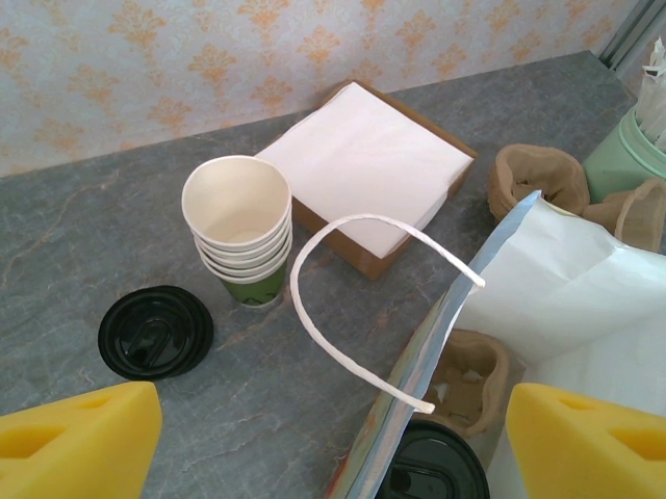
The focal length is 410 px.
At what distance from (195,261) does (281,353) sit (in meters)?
0.155

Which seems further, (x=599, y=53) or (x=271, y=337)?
(x=599, y=53)

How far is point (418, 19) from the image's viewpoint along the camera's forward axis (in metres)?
0.560

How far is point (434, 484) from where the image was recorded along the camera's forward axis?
0.886 feet

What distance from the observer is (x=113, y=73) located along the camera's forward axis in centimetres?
48.5

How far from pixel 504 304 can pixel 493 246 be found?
13.3cm

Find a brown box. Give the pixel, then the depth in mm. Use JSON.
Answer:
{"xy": [364, 156], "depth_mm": 519}

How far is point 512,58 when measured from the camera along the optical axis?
26.95 inches

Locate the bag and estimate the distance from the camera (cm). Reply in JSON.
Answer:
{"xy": [541, 270], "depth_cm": 27.0}

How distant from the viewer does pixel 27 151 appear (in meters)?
0.533

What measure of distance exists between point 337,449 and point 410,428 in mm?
143

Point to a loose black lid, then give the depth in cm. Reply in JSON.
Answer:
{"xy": [154, 331], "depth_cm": 39.9}

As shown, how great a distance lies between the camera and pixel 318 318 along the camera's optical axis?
0.465m

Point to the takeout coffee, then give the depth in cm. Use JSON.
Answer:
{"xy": [432, 471], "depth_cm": 27.4}

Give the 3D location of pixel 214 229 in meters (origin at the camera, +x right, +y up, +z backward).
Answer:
(-0.104, 0.020, -0.378)

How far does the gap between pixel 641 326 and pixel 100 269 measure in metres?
0.519

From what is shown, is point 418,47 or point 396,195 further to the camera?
point 418,47

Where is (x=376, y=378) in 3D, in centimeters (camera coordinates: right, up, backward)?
(2.0, -5.3, -16.8)

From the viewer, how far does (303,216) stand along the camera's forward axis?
0.501 m

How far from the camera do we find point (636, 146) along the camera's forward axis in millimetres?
419

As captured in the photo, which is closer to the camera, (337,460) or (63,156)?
(337,460)
